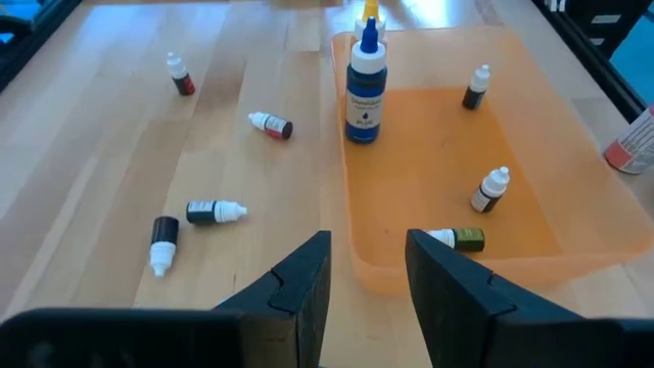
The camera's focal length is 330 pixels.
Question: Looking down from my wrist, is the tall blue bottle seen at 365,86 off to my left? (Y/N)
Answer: N

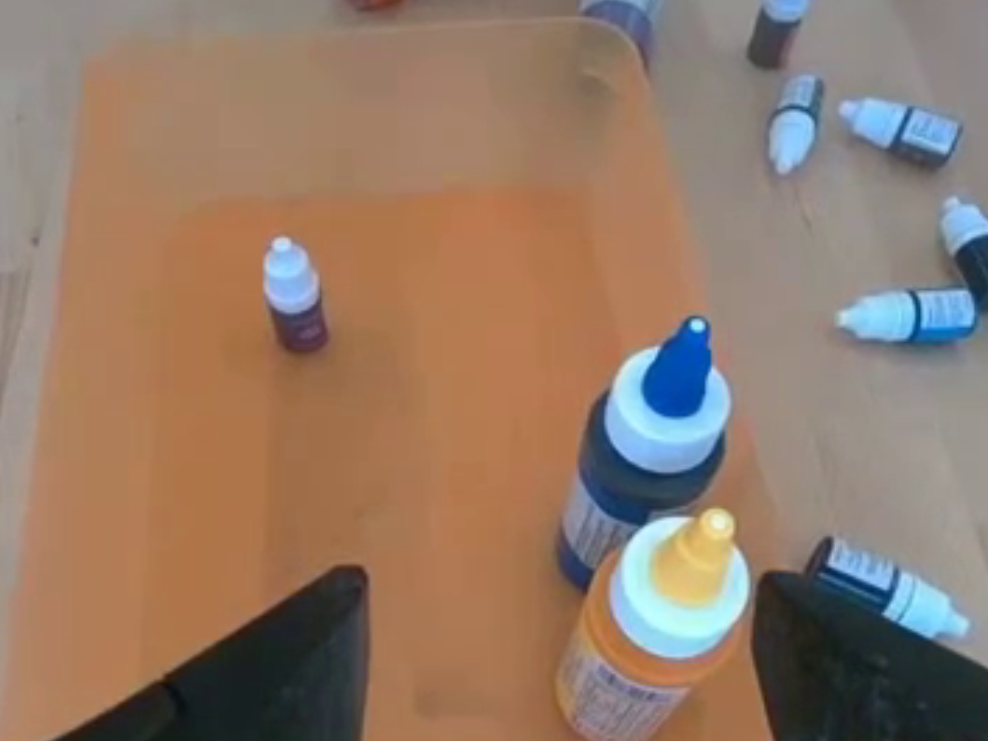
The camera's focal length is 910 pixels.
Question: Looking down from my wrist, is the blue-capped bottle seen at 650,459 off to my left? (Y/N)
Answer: N

